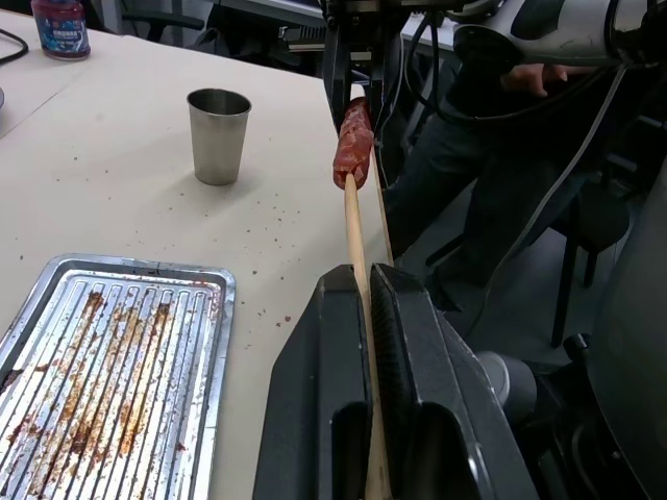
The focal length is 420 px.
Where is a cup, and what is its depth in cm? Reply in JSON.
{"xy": [217, 136], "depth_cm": 41.3}
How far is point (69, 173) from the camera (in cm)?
41.9
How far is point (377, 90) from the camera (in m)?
0.228
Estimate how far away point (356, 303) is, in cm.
7.4
